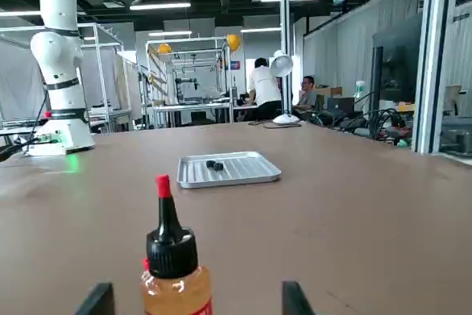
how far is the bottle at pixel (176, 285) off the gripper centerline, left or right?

Around 0.9 centimetres to the left.

